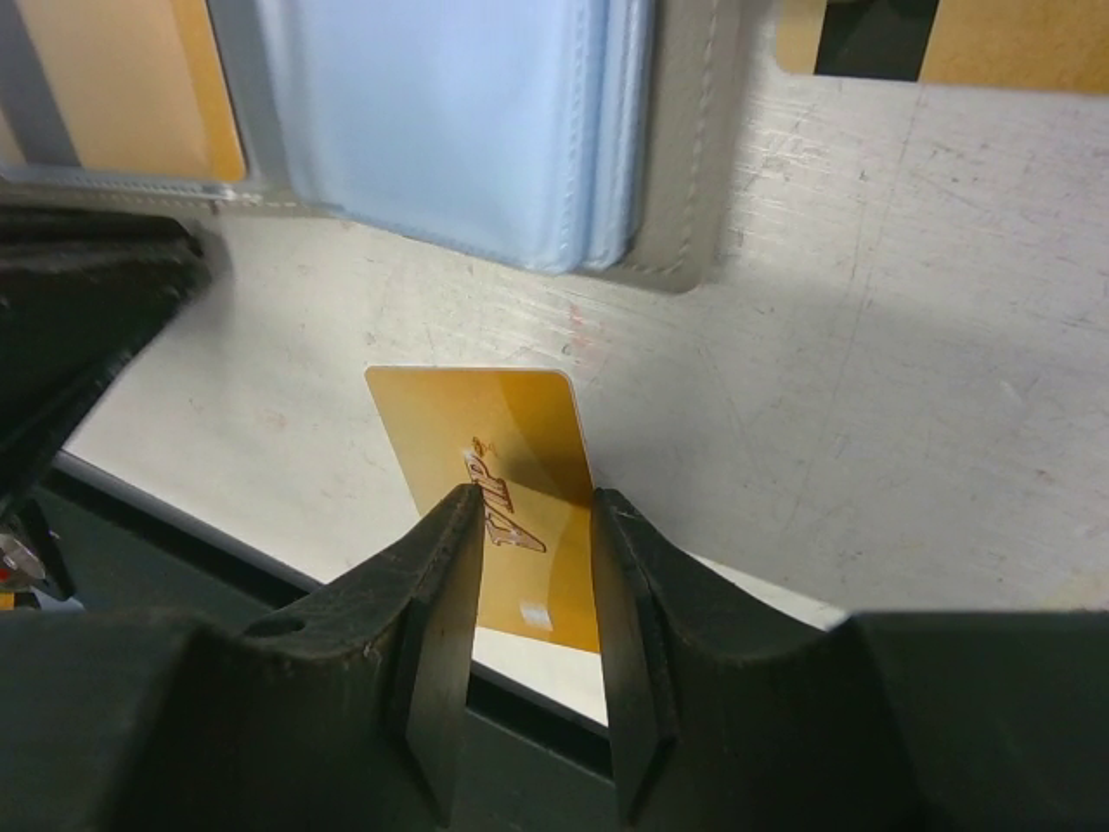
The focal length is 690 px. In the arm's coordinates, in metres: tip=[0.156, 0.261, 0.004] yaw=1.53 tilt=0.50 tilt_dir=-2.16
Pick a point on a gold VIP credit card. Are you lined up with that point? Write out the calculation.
Gold VIP credit card: at (1023, 44)
Spot straight below the gripper: (548, 484)
Error right in the image ≈ 0.060 m
Error up in the image ≈ 0.092 m
Image right, in the arm's axes = (cos(yaw), sin(yaw)) = (cos(1.53), sin(1.53)) = (0.041, 0.999)
Image up, in the arm's axes = (-sin(yaw), cos(yaw)) = (-0.999, 0.041)
Move = error right · image right + error up · image up = 0.060 · (0.041, 0.999) + 0.092 · (-0.999, 0.041) = (-0.089, 0.064) m
New position = tip + move = (0.156, 0.261) + (-0.089, 0.064) = (0.067, 0.325) m
Length of the move = √((-0.089)² + 0.064²) = 0.110 m
Lined up (within 0.02 m)? 0.110 ≥ 0.02, so no
